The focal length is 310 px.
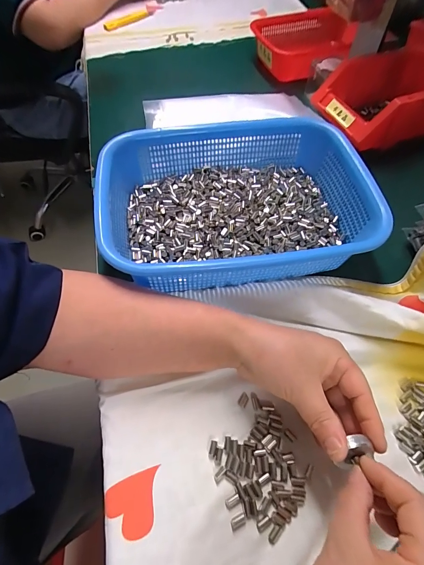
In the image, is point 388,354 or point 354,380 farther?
point 388,354

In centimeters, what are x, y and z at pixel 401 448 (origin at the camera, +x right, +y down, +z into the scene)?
(16.3, 14.2, 26.5)

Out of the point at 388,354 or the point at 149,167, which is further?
the point at 149,167

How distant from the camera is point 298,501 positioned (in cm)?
24.4

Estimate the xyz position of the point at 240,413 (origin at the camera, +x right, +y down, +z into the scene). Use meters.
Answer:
(0.025, 0.117, 0.277)

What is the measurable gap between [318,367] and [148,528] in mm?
178

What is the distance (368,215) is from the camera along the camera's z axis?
0.32 m

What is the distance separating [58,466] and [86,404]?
3.27 inches

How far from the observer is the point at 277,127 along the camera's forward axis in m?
0.38

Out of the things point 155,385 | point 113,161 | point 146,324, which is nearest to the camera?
point 146,324

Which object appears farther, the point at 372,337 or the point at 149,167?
the point at 149,167

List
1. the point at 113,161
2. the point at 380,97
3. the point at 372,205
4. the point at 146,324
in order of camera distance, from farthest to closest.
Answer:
the point at 380,97, the point at 113,161, the point at 372,205, the point at 146,324

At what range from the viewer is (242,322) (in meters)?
0.25

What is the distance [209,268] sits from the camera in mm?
270

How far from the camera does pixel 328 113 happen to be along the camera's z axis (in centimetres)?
46.3

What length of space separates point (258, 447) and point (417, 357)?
18.1 centimetres

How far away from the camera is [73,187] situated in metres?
1.38

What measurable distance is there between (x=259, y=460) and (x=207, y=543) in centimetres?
6.9

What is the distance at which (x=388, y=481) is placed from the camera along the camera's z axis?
189mm

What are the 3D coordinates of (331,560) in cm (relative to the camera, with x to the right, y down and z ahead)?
(6.6, 15.3, 17.0)

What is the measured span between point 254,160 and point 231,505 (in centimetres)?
38.1

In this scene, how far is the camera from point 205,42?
67.6 centimetres

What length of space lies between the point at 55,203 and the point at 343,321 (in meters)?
1.37
